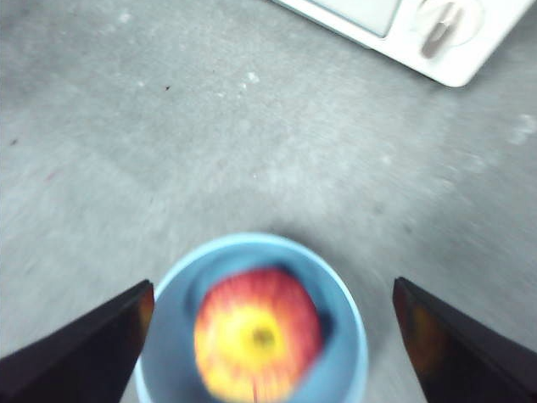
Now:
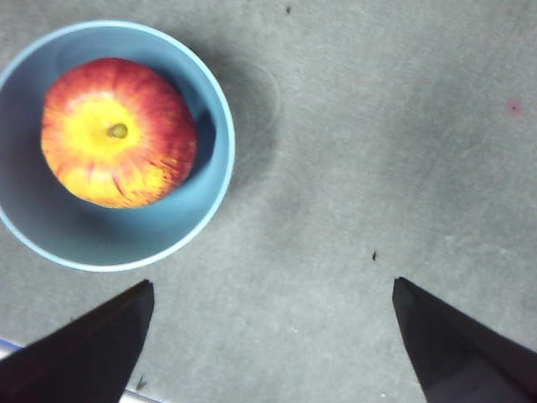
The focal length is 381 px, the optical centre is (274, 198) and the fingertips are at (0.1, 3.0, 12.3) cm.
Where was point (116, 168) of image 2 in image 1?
[258, 373]
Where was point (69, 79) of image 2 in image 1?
[219, 294]
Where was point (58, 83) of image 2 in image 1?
[209, 296]
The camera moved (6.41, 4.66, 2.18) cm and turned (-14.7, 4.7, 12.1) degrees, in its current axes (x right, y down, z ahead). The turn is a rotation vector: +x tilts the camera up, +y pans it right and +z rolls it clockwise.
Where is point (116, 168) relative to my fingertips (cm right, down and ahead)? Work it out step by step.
In image 1: (258, 373)
Lens distortion: small
Corrected for the turn = (258, 373) rotated by (14.7, -4.7, -12.1) degrees = (254, 269)
Parallax in x = 254 - 116 = 138 px
Pixels from centre = 254 - 274 = -20 px
Depth = (focal length * move right - pixels from centre * move ahead) / parallax = (381 * 6.41 - (-20) * 2.18) / 138 = (2442.21 - (-43.6)) / 138 = 2485.81 / 138 = 18.0 cm
Right of the camera = (x - centre x) * depth / focal length = (116 - 274) * 18.0 / 381 = -7.5 cm
Down from the camera = (y - centre y) * depth / focal length = (168 - 198) * 18.0 / 381 = -1.4 cm
Offset = (right, down, depth) - fingertips = (-7.5, -1.4, 18.0) - (0.1, 3.0, 12.3) = (-7.6, -4.4, 5.7) cm
Between the fingers? no
